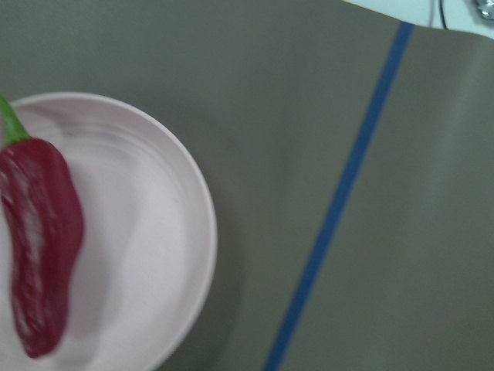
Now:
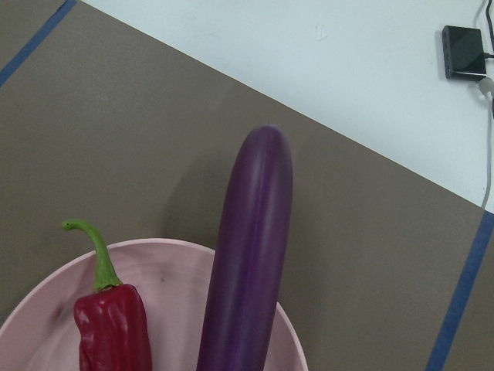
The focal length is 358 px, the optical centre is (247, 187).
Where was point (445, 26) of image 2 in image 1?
out of view
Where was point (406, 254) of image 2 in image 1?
[313, 76]
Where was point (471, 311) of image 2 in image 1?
[382, 121]
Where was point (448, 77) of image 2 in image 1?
out of view
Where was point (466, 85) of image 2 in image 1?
out of view
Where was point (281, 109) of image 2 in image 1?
out of view
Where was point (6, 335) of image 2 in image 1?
out of view
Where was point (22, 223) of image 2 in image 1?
out of view
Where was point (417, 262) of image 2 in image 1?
[324, 82]
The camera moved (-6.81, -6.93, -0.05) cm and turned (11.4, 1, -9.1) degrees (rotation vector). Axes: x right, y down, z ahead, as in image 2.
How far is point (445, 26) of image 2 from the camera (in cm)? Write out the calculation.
Same point in image 1: out of view, so can't triangulate
Depth by eye: about 44.8 cm
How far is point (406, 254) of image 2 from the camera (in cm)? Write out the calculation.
Same point in image 1: (313, 76)
Lens distortion: small
With the camera's turn undone = (313, 76) rotated by (-11.4, -1, 9.1) degrees = (315, 161)
Shift in y = 161 - 254 = -93 px
Pixels from centre = 161 - 187 = -26 px
Depth = (focal length * move down - pixels from centre * move ahead) / shift = (358 * (-6.93) - (-26) * (-0.05)) / (-93) = (-2480.94 - 1.3) / (-93) = -2482.24 / (-93) = 26.7 cm
